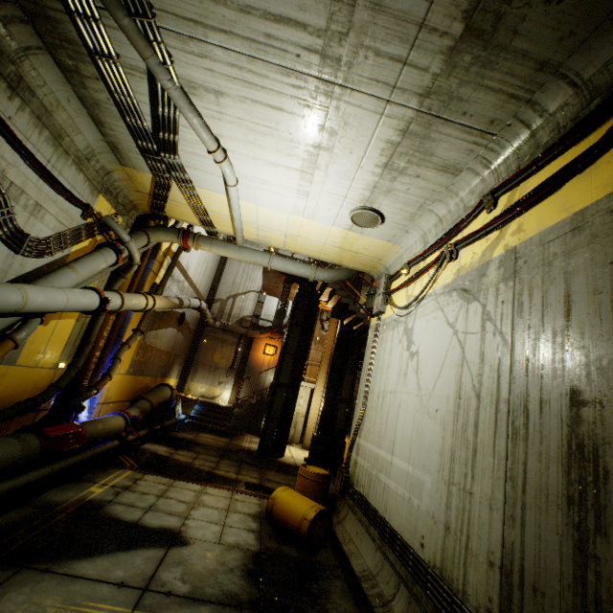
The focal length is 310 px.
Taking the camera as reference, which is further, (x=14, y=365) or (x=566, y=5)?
(x=14, y=365)

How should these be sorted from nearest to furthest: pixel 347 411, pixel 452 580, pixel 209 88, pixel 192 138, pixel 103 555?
pixel 452 580, pixel 103 555, pixel 209 88, pixel 192 138, pixel 347 411

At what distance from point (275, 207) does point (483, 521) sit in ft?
23.8

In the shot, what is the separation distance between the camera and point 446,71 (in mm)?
4008

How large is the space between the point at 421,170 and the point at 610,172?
2950 mm

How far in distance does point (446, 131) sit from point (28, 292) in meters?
7.24

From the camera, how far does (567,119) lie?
12.7ft

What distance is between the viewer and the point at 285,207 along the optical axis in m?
7.81

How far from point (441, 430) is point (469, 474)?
87cm

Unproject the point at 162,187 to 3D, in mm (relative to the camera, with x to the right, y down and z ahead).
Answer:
(-3796, -3140, 8070)

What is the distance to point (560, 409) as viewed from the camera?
9.86 ft

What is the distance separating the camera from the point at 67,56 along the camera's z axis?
16.8ft

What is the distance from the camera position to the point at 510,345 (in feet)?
12.6

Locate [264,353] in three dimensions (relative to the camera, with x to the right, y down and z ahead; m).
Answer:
(-2.87, 3.26, 21.09)

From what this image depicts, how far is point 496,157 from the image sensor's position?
16.2 feet

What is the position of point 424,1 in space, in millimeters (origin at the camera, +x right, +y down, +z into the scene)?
(1312, -3383, 3398)

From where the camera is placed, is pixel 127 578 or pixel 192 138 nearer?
pixel 127 578

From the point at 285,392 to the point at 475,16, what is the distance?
13.3 meters

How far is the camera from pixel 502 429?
11.9 ft

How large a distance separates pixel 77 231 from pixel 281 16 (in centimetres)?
653

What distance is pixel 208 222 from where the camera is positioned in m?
9.29

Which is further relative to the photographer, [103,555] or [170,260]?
[170,260]

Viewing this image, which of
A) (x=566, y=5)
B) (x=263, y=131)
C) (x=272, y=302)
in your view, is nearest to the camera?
(x=566, y=5)
